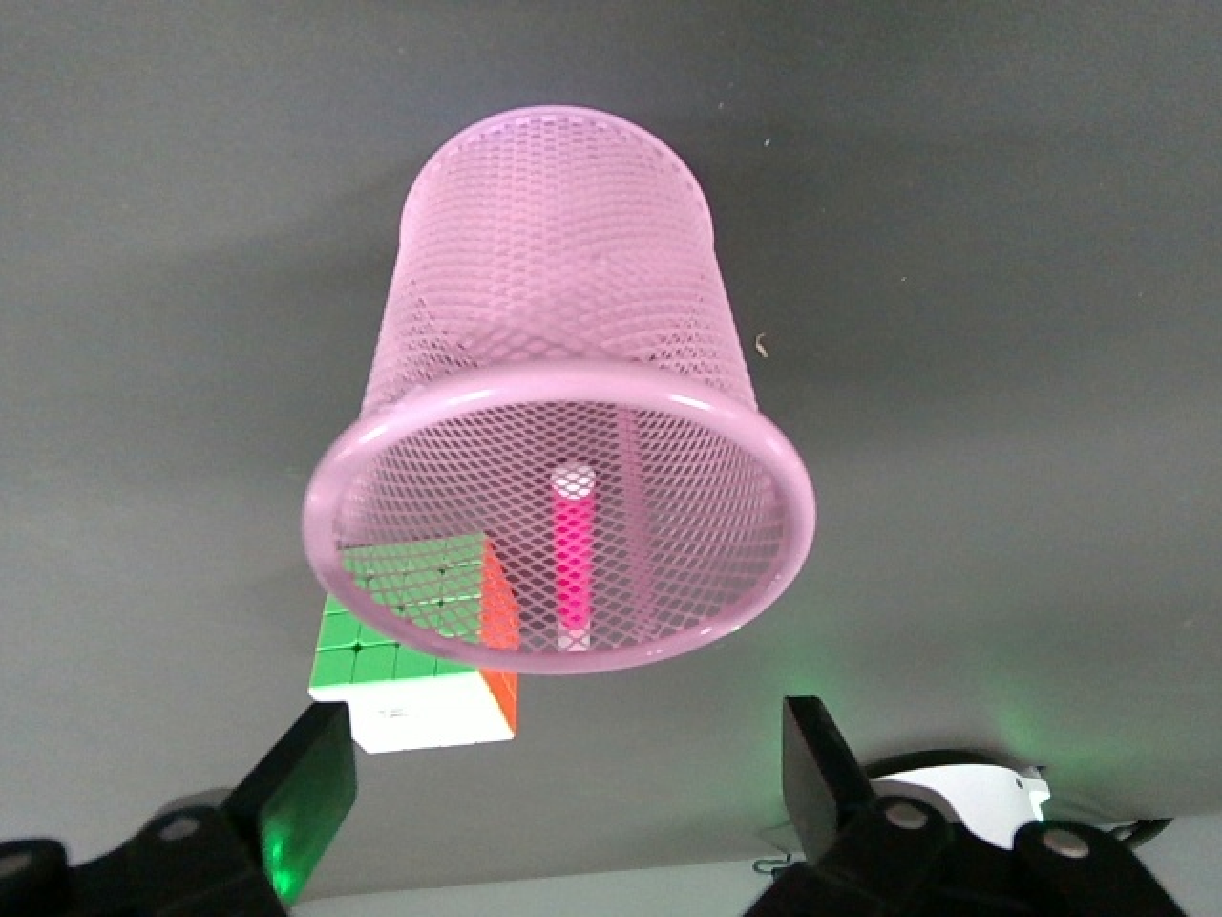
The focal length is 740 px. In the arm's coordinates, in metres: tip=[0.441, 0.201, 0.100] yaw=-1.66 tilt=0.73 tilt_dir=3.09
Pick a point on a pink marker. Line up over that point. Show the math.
Pink marker: at (569, 554)
Going straight down, the gripper lands at: (568, 415)
Offset right in the picture ≈ 0.000 m
Offset up in the picture ≈ 0.017 m (measured parallel to the ground, though from here the point appears below the landing spot)
Picture right, in the arm's axes = (cos(yaw), sin(yaw)) = (cos(-1.66), sin(-1.66)) = (-0.089, -0.996)
Picture up, in the arm's axes = (-sin(yaw), cos(yaw)) = (0.996, -0.089)
Move = offset right × picture right + offset up × picture up = 0.000 × (-0.089, -0.996) + 0.017 × (0.996, -0.089) = (0.017, -0.002) m
New position = tip + move = (0.441, 0.201) + (0.017, -0.002) = (0.458, 0.199) m
Distance to move = √(0.017² + (-0.002)²) = 0.017 m
Lined up before moving (within 0.02 m)? 0.017 < 0.02, so yes
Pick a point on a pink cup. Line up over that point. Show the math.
Pink cup: at (556, 230)
Going straight down, the gripper lands at: (568, 415)
Offset right in the picture ≈ 0.003 m
Offset up in the picture ≈ 0.096 m
Picture right, in the arm's axes = (cos(yaw), sin(yaw)) = (cos(-1.66), sin(-1.66)) = (-0.089, -0.996)
Picture up, in the arm's axes = (-sin(yaw), cos(yaw)) = (0.996, -0.089)
Move = offset right × picture right + offset up × picture up = 0.003 × (-0.089, -0.996) + 0.096 × (0.996, -0.089) = (0.095, -0.012) m
New position = tip + move = (0.441, 0.201) + (0.095, -0.012) = (0.536, 0.189) m
Distance to move = √(0.095² + (-0.012)²) = 0.096 m
Lined up before moving (within 0.02 m)? 0.096 ≥ 0.02, so no
